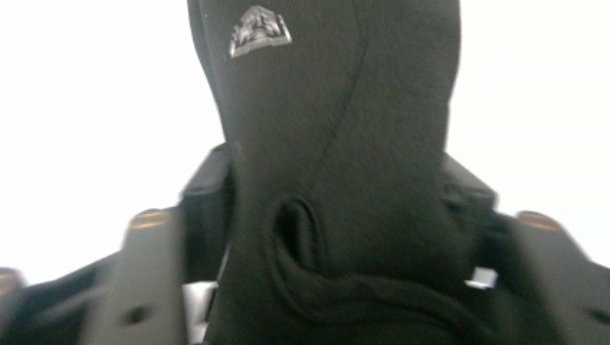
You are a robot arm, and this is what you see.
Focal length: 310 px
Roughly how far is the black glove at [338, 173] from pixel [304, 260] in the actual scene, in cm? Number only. 2.2
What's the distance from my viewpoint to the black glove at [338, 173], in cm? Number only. 7.5
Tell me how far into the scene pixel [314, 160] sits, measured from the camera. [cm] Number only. 7.6
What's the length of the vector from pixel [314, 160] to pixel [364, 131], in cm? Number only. 1.4
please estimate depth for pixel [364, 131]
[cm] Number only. 7.6
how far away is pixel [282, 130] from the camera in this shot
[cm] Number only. 7.8
